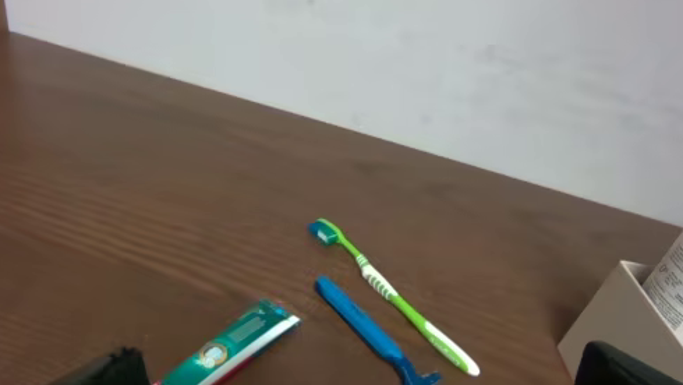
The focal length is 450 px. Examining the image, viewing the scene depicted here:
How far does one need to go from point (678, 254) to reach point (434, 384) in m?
0.17

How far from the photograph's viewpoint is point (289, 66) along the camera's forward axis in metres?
0.59

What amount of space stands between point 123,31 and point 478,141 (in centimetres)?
49.2

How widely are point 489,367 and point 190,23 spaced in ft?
1.74

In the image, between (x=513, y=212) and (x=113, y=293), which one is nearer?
(x=113, y=293)

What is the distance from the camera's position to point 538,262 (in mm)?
448

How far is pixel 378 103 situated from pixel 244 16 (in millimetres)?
200

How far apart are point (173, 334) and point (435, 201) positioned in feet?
1.04

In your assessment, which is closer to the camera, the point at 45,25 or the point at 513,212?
the point at 513,212

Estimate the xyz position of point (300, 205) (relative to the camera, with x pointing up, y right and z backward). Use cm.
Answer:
(-1.3, -3.9, -43.9)

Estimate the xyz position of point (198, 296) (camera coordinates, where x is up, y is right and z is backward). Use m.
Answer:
(-0.072, -0.099, -0.315)

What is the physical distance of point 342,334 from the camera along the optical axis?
0.31 meters

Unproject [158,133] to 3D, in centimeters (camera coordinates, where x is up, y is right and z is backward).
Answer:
(6.4, -19.8, -49.5)

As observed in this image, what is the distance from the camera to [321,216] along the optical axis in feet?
1.41

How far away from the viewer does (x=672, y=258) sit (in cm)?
27.9

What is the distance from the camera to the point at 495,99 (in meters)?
0.57

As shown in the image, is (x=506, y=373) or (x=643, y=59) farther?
(x=643, y=59)

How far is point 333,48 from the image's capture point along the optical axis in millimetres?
572

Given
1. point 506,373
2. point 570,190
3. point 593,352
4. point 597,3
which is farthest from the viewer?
point 570,190

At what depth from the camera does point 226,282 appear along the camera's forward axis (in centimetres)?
33.1

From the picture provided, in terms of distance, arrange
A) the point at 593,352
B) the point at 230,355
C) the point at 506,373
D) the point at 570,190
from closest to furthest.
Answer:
the point at 593,352 → the point at 230,355 → the point at 506,373 → the point at 570,190

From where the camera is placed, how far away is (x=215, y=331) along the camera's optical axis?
0.29m

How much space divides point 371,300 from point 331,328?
0.05 meters
